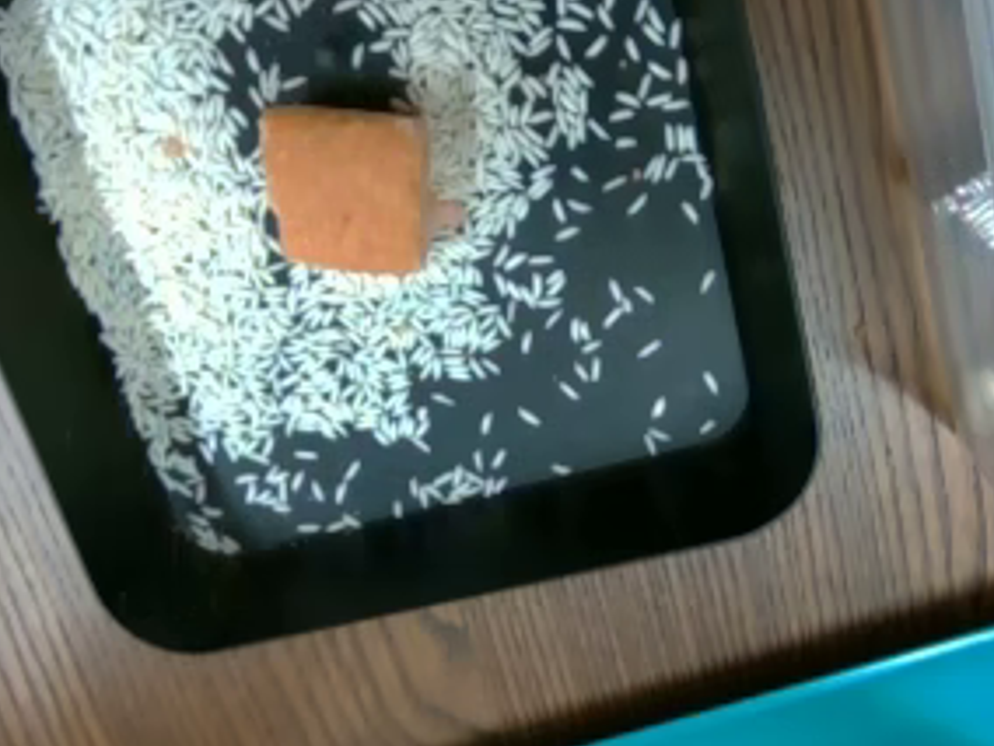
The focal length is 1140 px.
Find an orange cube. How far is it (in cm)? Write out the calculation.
Pixel: (348, 155)
Opposite edges: (344, 110), (344, 271)
Span in pixels = 271 - 110 = 161 px
Real span ≈ 3.8 cm
Distance = focal length × real span / span in pixels = 1140 × 3.8 / 161 = 26.9 cm
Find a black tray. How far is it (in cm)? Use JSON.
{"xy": [190, 597], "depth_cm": 31.6}
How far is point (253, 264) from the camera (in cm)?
29.8
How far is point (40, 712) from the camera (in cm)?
35.7
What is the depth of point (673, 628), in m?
0.335
